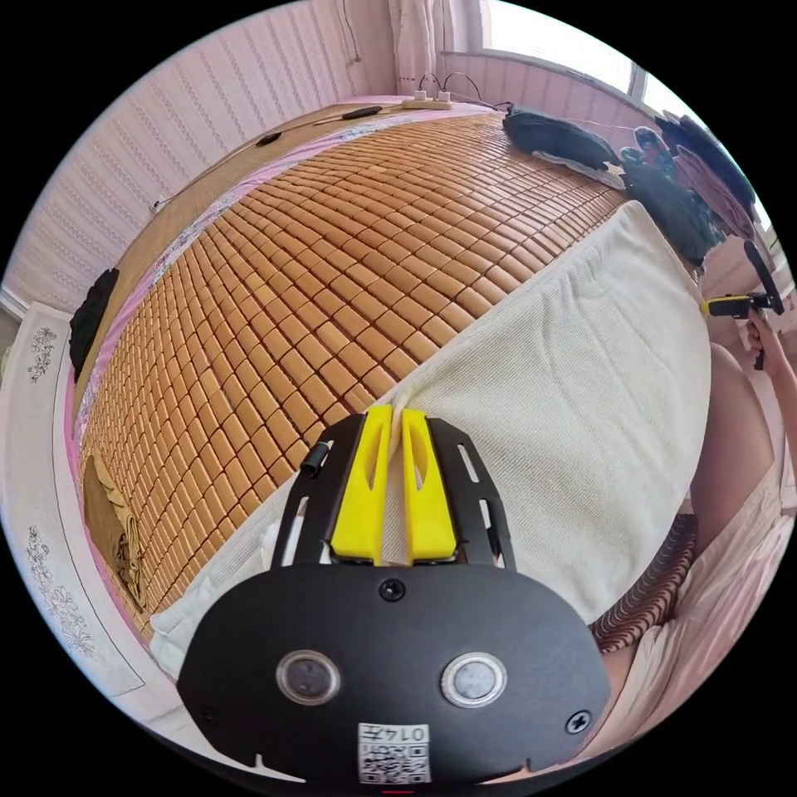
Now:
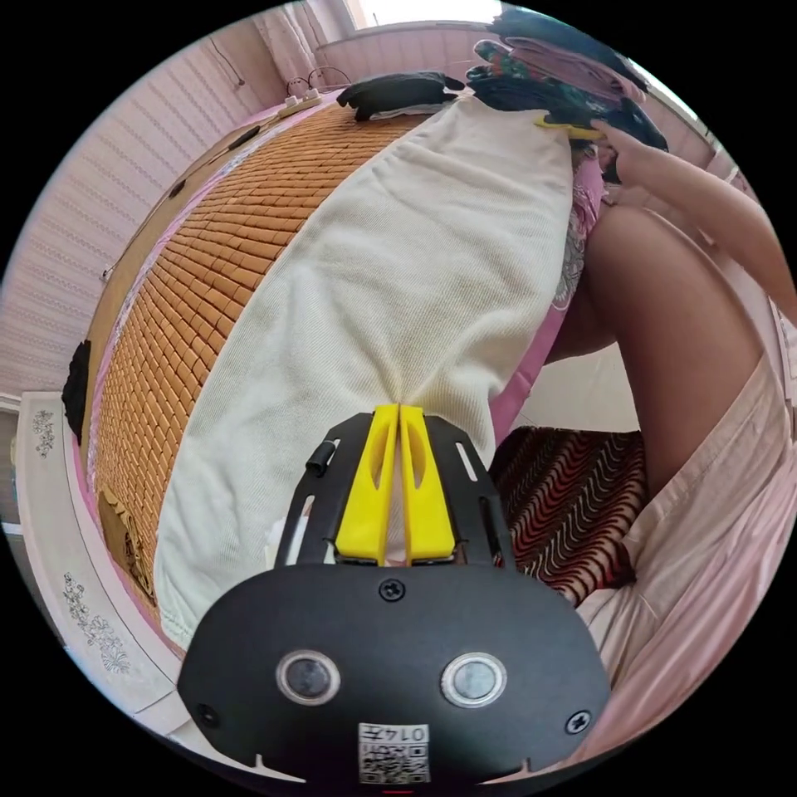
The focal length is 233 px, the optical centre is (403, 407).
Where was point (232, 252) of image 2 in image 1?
[398, 232]
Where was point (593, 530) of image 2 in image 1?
[655, 592]
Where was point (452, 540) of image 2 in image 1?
on the gripper
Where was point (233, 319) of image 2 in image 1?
[419, 328]
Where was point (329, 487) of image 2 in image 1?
on the gripper
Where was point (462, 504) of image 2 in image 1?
on the gripper
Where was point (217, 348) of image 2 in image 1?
[387, 360]
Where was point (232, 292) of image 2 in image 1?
[408, 286]
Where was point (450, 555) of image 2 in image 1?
on the gripper
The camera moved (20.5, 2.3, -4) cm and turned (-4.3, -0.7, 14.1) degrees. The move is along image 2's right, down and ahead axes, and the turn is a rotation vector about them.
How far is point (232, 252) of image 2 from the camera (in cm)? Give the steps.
Match in image 1: (398, 232)
Lens distortion: too large to triangulate
Depth ≈ 25.0 cm
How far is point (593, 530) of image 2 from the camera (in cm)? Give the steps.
Match in image 1: (655, 592)
Lens distortion: too large to triangulate
Depth ≈ 18.3 cm
